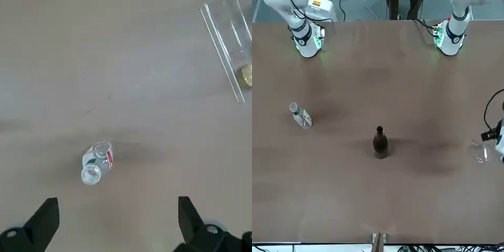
The forward offset of the drink at pixel (x=96, y=162) from the gripper's fingertips along the approach axis is 29 centimetres.
I need to move sideways to line up with the drink at pixel (x=96, y=162), and the move is 7 centimetres left.
